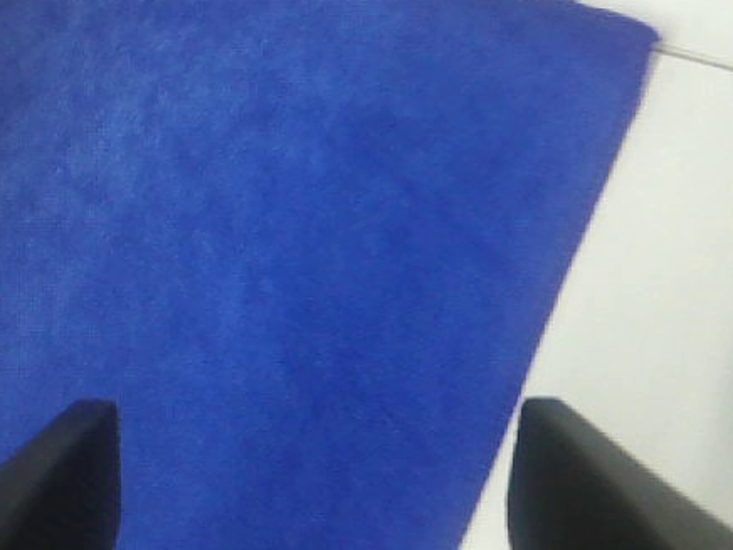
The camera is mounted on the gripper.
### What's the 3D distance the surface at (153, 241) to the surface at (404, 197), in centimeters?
10.6 cm

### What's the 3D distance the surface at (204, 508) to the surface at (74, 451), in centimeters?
24.2 cm

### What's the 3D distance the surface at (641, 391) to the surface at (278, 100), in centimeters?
17.4 cm

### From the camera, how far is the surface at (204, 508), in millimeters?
327 mm

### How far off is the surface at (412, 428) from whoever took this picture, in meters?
0.312 m

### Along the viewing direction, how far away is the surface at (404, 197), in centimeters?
31.9 cm

